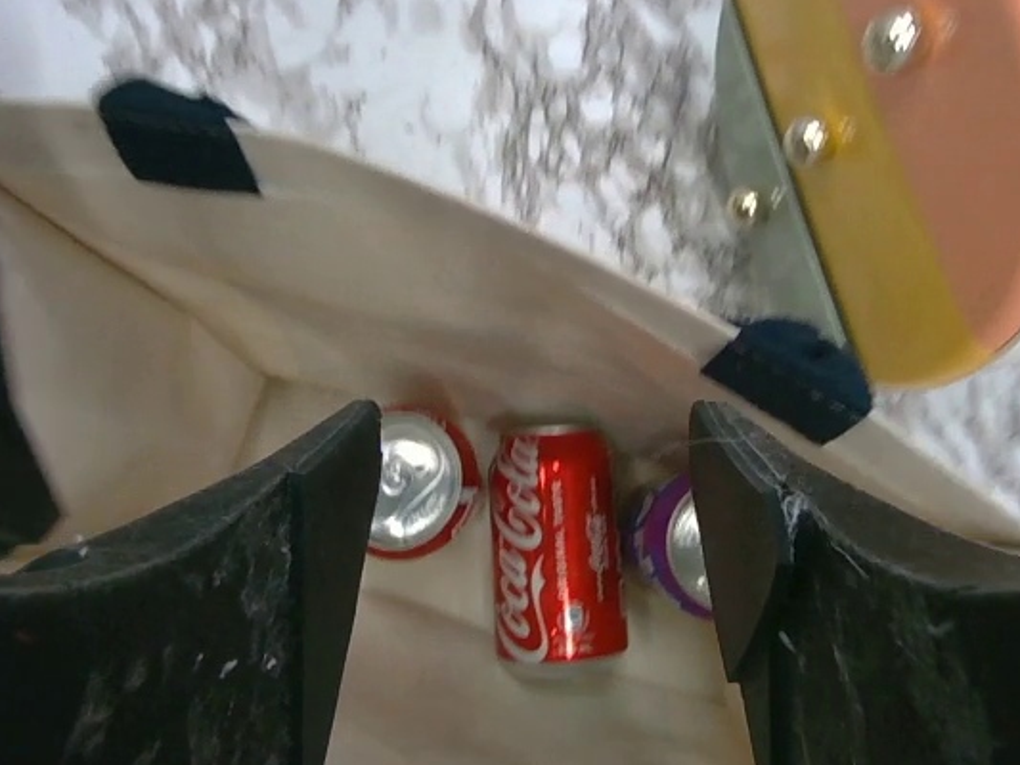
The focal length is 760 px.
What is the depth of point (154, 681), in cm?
6.5
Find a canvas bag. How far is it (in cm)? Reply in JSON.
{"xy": [207, 280], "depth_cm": 29.0}
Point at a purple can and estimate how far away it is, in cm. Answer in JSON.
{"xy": [663, 528], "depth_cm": 31.5}
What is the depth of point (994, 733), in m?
0.053
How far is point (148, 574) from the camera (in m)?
0.067
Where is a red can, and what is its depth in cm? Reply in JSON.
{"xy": [559, 614], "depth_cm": 34.4}
